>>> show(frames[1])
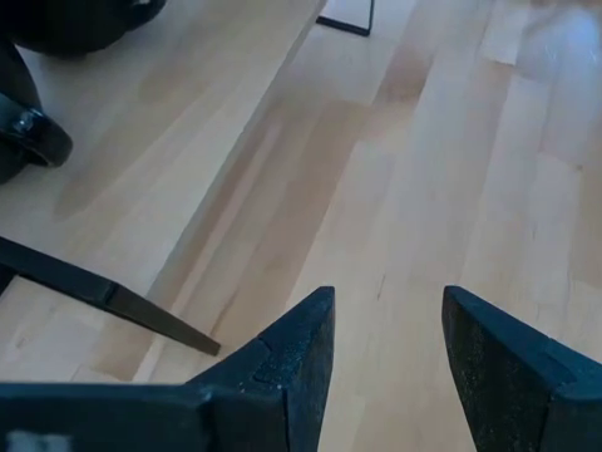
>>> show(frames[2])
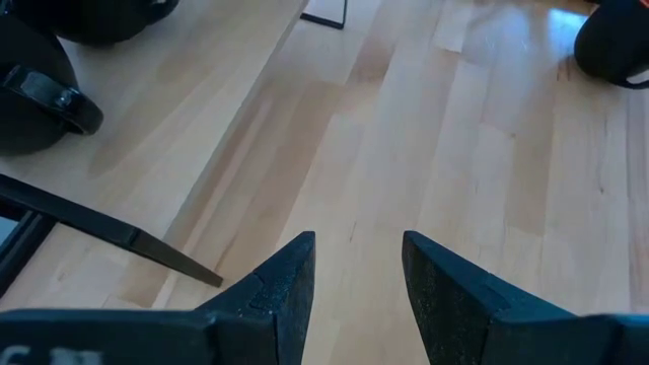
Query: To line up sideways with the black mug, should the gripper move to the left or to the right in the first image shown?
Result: left
